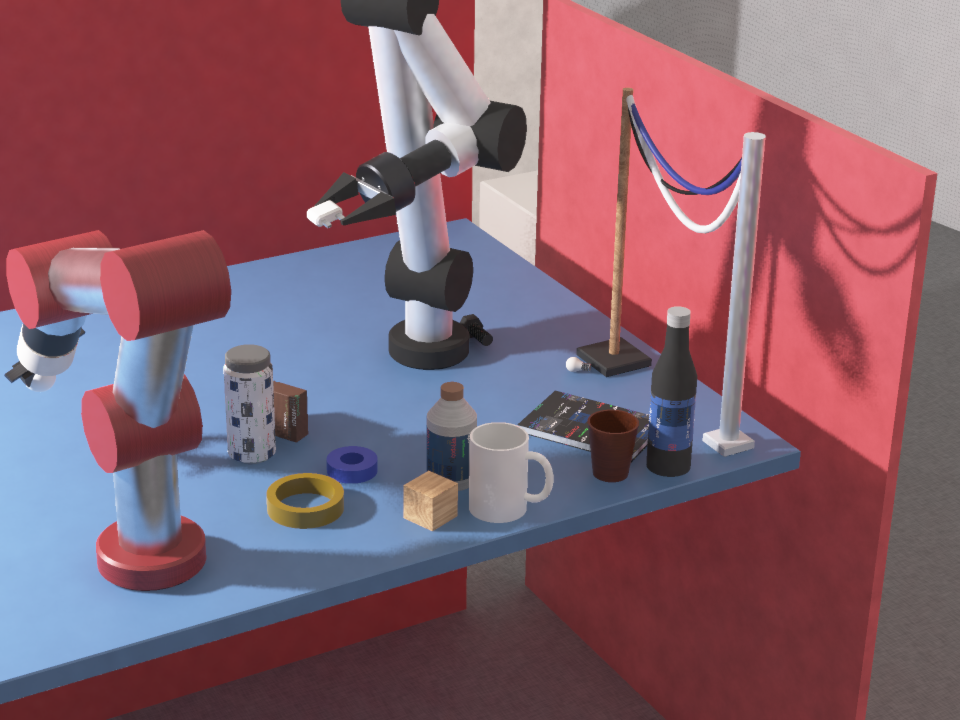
**Estimate the camera's range to the jar @ [249, 404]. (Unit: m) No need to be exact.**
2.5m

**Estimate the camera's range to the cup @ [612, 443]. (Unit: m) No need to be exact.**
2.5m

**Estimate the camera's range to the bottle @ [672, 401]. (Unit: m) No need to be exact.**
2.5m

**Estimate the camera's range to the surface at [168, 537]. (Unit: m) No need to be exact.**
2.3m

